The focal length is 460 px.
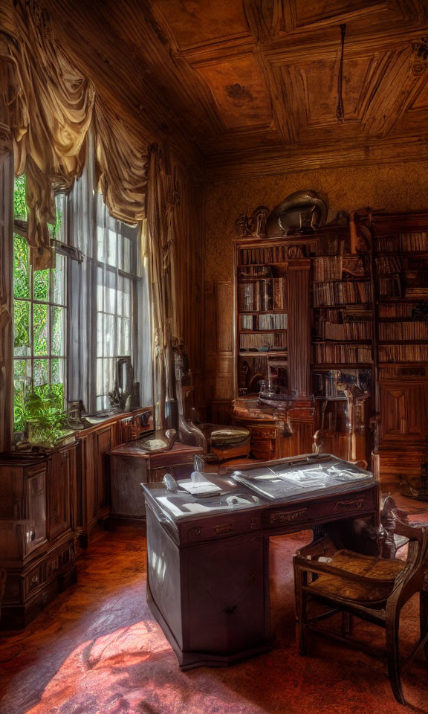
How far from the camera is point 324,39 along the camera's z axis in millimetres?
3988

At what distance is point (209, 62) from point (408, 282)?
3.20m

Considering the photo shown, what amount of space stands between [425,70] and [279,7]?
169cm

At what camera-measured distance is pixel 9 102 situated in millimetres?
2582

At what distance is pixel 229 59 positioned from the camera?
4246 millimetres

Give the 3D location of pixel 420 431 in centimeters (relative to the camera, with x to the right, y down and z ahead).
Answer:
(234, 85, 523)

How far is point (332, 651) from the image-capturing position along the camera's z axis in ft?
7.32

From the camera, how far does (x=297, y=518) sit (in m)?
2.28

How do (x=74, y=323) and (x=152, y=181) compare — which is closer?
(x=74, y=323)

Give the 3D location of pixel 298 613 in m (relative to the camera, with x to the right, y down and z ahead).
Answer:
(0.40, 1.22, 2.20)

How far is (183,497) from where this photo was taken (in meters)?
2.34

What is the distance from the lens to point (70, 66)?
3299 millimetres

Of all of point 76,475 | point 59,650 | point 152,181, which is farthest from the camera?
point 152,181

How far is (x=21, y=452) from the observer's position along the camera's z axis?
8.71ft

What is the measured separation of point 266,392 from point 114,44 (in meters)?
3.82

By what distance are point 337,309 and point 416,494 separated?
7.50 feet

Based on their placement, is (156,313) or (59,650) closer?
(59,650)

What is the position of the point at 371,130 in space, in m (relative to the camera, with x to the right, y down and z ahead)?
(1.92, -2.76, 5.62)

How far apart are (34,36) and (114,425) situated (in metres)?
2.93

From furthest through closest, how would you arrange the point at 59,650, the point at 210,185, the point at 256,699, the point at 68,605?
1. the point at 210,185
2. the point at 68,605
3. the point at 59,650
4. the point at 256,699

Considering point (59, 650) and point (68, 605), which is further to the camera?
point (68, 605)

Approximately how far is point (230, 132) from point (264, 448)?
390 centimetres

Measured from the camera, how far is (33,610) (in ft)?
8.47
